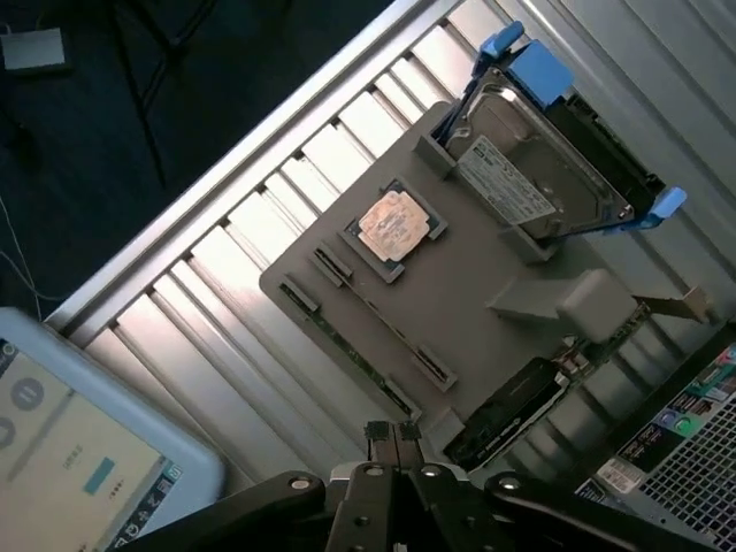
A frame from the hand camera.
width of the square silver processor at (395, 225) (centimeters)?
Just about 4.9 cm.

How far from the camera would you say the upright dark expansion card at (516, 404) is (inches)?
The camera is 11.5 in from the upright dark expansion card at (516, 404).

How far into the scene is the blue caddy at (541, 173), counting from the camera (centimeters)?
Maybe 24.3 cm.

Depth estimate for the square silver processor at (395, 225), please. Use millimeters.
Somewhere near 341 mm.

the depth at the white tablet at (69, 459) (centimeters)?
Maybe 32.5 cm.

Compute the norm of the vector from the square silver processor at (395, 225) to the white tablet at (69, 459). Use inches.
roughly 11.5 in

